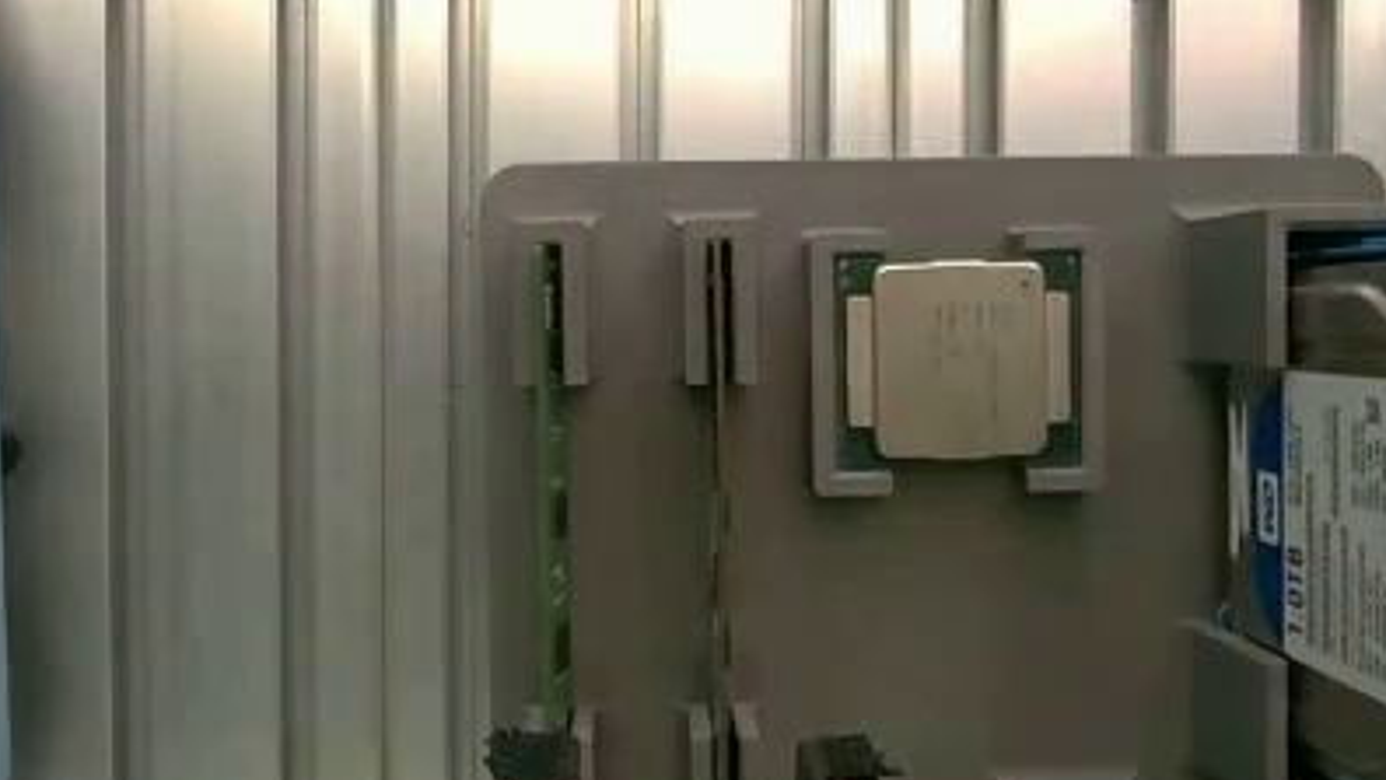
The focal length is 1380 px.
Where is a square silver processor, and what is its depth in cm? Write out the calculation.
Position in the image: (957, 355)
Edge pixels: (960, 264), (960, 459)
Size in the image = 459 − 264 = 195 px
True size ≈ 4.3 cm
Depth = focal length × true size / size in the image = 1380 × 4.3 / 195 = 30.4 cm
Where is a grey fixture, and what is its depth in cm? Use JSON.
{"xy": [1125, 648], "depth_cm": 31.7}
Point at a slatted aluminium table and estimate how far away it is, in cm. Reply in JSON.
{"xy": [218, 369], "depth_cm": 32.0}
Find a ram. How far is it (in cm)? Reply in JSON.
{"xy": [722, 505], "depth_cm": 30.9}
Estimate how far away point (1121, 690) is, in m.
0.317
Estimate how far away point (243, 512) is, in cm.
32.1
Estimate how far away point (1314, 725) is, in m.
0.274
